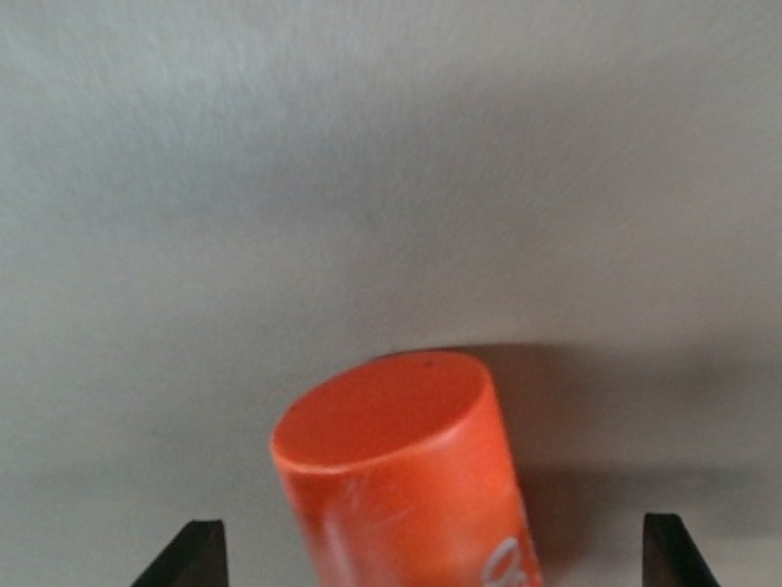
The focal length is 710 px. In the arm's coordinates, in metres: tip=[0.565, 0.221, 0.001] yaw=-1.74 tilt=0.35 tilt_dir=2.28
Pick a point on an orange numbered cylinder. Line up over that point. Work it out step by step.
Orange numbered cylinder: at (414, 535)
Where the gripper would land: (439, 533)
Gap right in the image ≈ 0.004 m
Gap up in the image ≈ 0.025 m
Image right, in the arm's axes = (cos(yaw), sin(yaw)) = (cos(-1.74), sin(-1.74)) = (-0.168, -0.986)
Image up, in the arm's axes = (-sin(yaw), cos(yaw)) = (0.986, -0.168)
Move = gap right × image right + gap up × image up = 0.004 × (-0.168, -0.986) + 0.025 × (0.986, -0.168) = (0.024, -0.008) m
Goal = tip + move = (0.565, 0.221) + (0.024, -0.008) = (0.589, 0.213) m
Length of the move = √(0.024² + (-0.008)²) = 0.025 m
Lined up before the move (within 0.02 m)? 0.025 ≥ 0.02, so no
